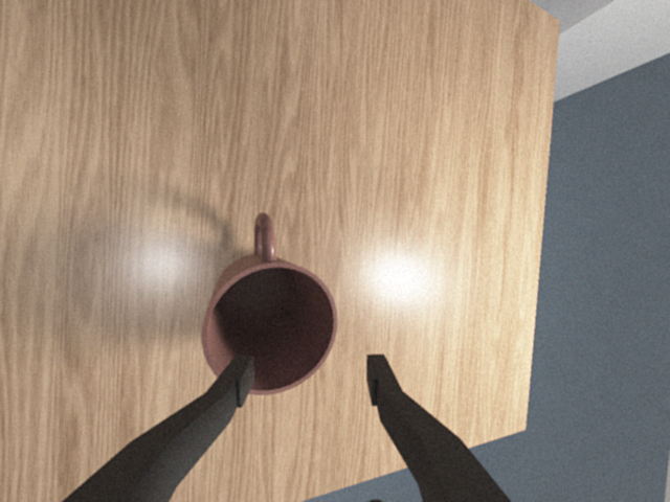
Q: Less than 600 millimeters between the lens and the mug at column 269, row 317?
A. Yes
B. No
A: A
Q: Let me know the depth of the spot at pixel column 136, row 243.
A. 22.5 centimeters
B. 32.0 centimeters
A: A
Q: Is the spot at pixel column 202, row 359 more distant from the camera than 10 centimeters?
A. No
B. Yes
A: B
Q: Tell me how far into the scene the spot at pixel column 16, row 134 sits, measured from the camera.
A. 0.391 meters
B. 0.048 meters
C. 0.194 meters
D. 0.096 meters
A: C
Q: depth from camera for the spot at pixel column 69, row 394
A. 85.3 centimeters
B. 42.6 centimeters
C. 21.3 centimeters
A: C
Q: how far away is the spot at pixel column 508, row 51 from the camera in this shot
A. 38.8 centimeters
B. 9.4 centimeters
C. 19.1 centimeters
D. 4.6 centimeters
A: A
